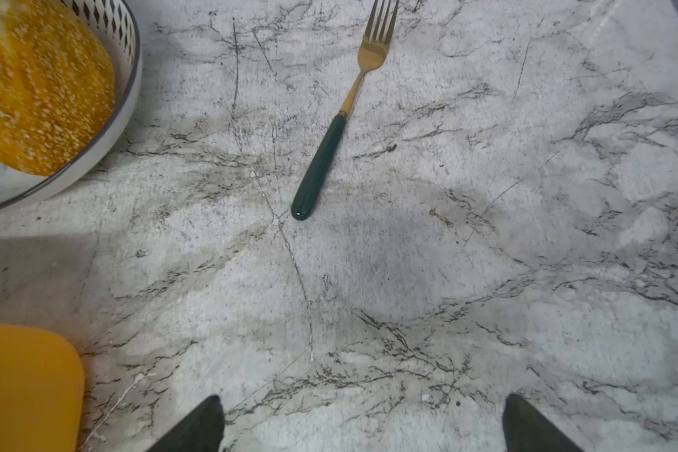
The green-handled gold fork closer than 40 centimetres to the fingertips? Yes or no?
Yes.
